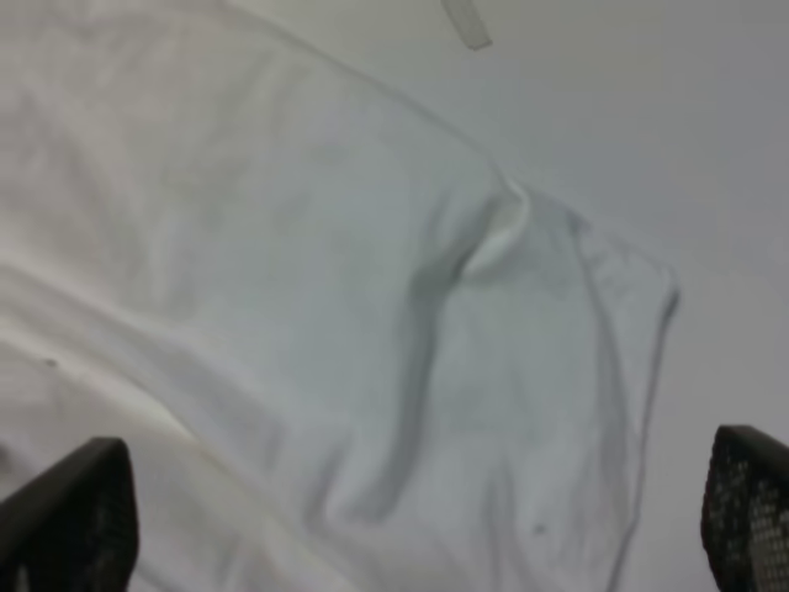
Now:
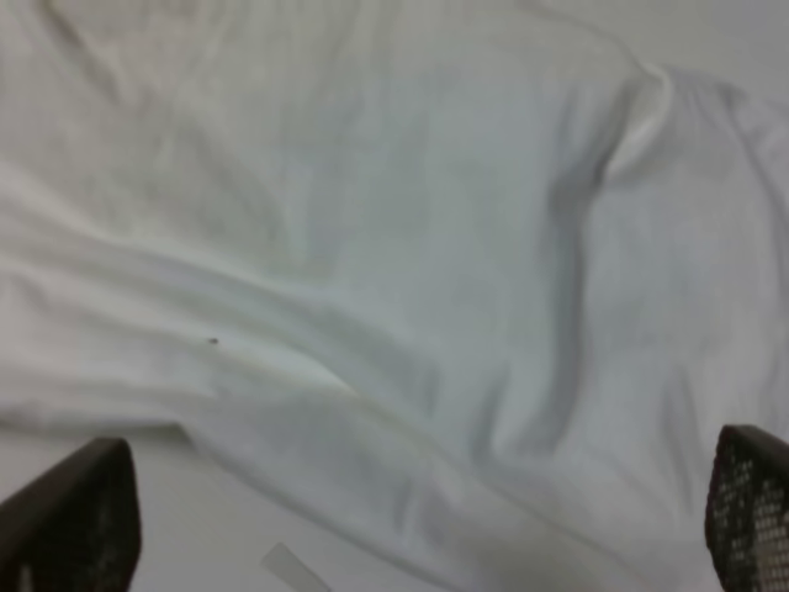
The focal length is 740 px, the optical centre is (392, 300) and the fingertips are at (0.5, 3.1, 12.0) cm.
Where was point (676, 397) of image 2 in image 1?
[498, 485]
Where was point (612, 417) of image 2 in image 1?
[439, 495]
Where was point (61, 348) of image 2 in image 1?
out of view
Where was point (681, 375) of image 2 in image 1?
[505, 465]
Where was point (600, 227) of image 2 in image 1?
[453, 319]
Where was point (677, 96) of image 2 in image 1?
[532, 215]
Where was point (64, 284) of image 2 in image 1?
out of view
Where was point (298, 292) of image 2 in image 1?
[152, 328]
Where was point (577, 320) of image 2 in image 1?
[420, 400]
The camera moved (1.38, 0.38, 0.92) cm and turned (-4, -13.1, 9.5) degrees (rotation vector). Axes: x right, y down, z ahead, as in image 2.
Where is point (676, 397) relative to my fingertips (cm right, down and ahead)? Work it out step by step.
Match in image 1: (498, 485)
Lens distortion: small, but there's too little parallax to triangulate reliably
Estimated depth: about 28.2 cm
Right of the camera = (x - centre x) * depth / focal length = (676 - 392) * 28.2 / 740 = 10.8 cm
Down from the camera = (y - centre y) * depth / focal length = (397 - 300) * 28.2 / 740 = 3.7 cm
From the fingertips = (right, down, depth) - fingertips = (10.8, 3.7, 28.2) - (0.5, 3.1, 12.0) = (10.3, 0.6, 16.2) cm
Between the fingers? no
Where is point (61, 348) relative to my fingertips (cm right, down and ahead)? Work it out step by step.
Match in image 1: out of view, so can't triangulate
Estimated depth: about 28.9 cm
Right of the camera = (x - centre x) * depth / focal length = (61 - 392) * 28.9 / 740 = -12.9 cm
Down from the camera = (y - centre y) * depth / focal length = (348 - 300) * 28.9 / 740 = 1.9 cm
From the fingertips = (right, down, depth) - fingertips = (-12.9, 1.9, 28.9) - (0.5, 3.1, 12.0) = (-13.4, -1.2, 16.9) cm
Between the fingers? no
